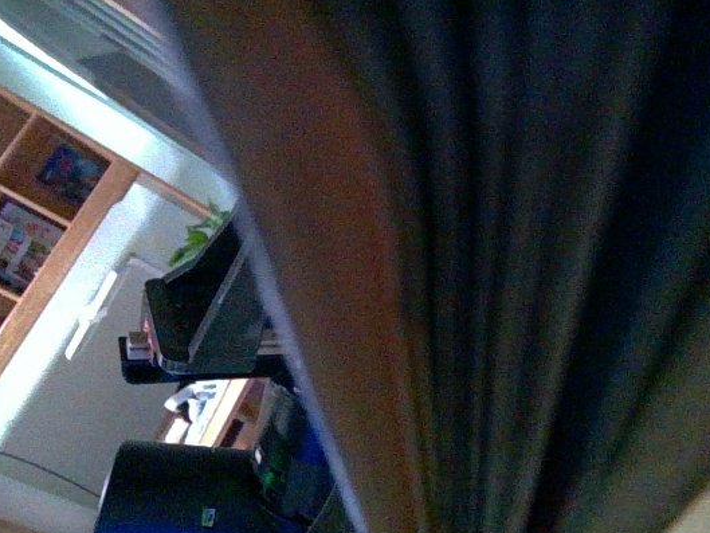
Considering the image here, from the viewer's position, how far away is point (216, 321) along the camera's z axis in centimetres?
16.7

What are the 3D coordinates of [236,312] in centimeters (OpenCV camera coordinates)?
(-3.6, 1.4, 16.7)

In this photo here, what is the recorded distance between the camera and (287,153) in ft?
0.255

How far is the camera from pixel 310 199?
0.079 metres

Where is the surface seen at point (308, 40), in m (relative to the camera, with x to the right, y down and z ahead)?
(-0.007, -0.032, 0.077)

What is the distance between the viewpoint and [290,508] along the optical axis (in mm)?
178

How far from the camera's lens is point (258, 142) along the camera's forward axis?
0.077m

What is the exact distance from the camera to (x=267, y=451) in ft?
0.589

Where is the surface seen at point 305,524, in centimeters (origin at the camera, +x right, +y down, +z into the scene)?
(-1.7, 8.6, 17.8)

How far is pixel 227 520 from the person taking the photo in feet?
0.564

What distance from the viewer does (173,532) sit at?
168mm

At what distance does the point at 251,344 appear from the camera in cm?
17.5
